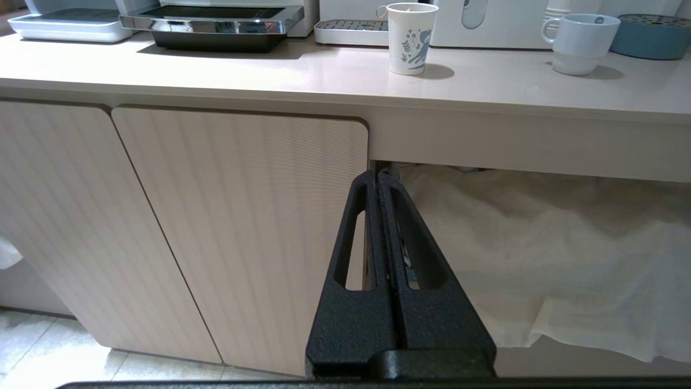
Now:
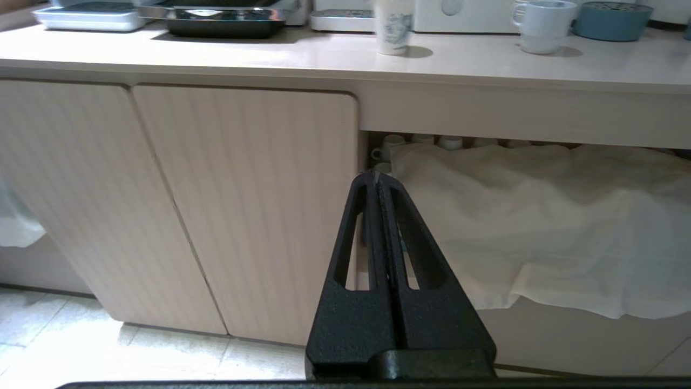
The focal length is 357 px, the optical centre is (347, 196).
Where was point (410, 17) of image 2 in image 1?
[429, 32]
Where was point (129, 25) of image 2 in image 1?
[113, 35]
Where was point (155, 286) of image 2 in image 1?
[144, 313]
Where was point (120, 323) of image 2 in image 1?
[107, 349]
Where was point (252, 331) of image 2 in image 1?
[248, 361]
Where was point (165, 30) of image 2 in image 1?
[153, 42]
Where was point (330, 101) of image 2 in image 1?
[337, 128]
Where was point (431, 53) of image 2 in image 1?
[451, 73]
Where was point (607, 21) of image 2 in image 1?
[647, 37]
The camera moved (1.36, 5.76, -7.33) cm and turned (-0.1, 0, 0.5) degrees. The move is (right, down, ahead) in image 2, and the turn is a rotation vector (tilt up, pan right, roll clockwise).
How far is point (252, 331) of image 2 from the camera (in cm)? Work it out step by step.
In image 1: (248, 361)
Lens distortion: small
With the camera's turn undone = (248, 361) rotated by (0.1, 0, -0.5) degrees = (250, 361)
Disparity in y = 361 - 331 = 30 px
Pixels from centre = 361 - 196 = 165 px
Depth = (focal length * move down - pixels from centre * move ahead) / disparity = (357 * 5.76 - 165 * (-7.33)) / 30 = (2056.32 - (-1209.45)) / 30 = 3265.77 / 30 = 108.9 cm
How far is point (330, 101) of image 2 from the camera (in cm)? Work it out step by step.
In image 1: (337, 128)
Lens distortion: small
With the camera's turn undone = (337, 128) rotated by (0.1, 0, -0.5) degrees = (336, 127)
Disparity in y = 127 - 101 = 26 px
Pixels from centre = 127 - 196 = -69 px
Depth = (focal length * move down - pixels from centre * move ahead) / disparity = (357 * 5.76 - (-69) * (-7.33)) / 26 = (2056.32 - 505.77) / 26 = 1550.55 / 26 = 59.6 cm
